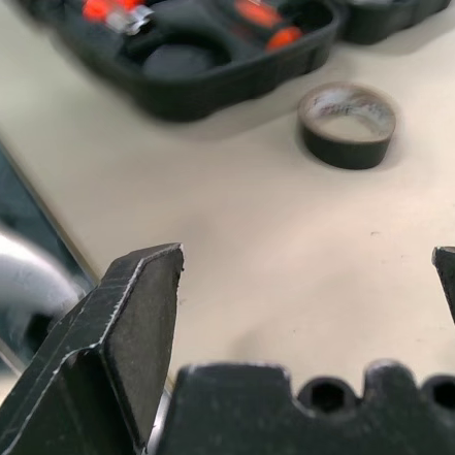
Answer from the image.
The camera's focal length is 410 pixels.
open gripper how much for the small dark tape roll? Approx. 4.9 cm
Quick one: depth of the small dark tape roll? Approx. 19.8 cm
